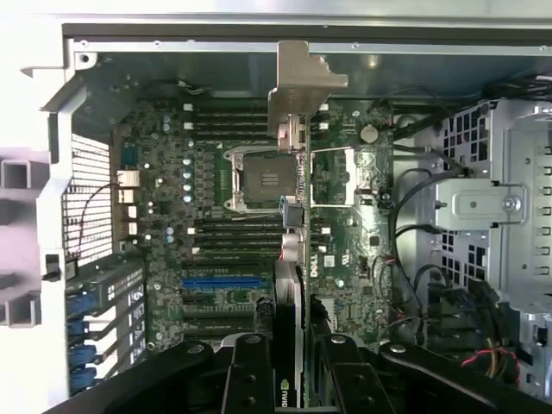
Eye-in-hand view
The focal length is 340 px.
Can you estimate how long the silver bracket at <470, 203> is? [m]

0.085 m.

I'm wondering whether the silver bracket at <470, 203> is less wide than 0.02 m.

No.

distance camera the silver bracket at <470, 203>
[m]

0.314 m.

